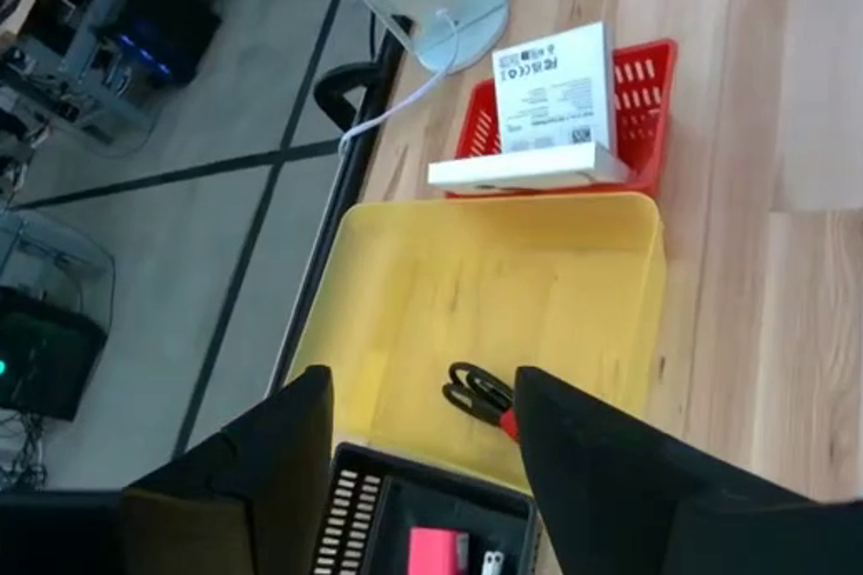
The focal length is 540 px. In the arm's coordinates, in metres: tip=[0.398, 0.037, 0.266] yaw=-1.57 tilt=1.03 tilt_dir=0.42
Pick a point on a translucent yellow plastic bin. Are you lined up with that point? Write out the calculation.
Translucent yellow plastic bin: pixel (502, 284)
Going straight down, the gripper lands at: (669, 541)
Error right in the picture ≈ -0.073 m
Error up in the picture ≈ 0.193 m
Picture right, in the arm's axes = (cos(yaw), sin(yaw)) = (cos(-1.57), sin(-1.57)) = (0.001, -1.000)
Picture up, in the arm's axes = (-sin(yaw), cos(yaw)) = (1.000, 0.001)
Move = error right × picture right + error up × picture up = -0.073 × (0.001, -1.000) + 0.193 × (1.000, 0.001) = (0.193, 0.073) m
New position = tip + move = (0.398, 0.037) + (0.193, 0.073) = (0.591, 0.110) m
Distance to move = √(0.193² + 0.073²) = 0.206 m
Lined up (within 0.02 m)? 0.206 ≥ 0.02, so no
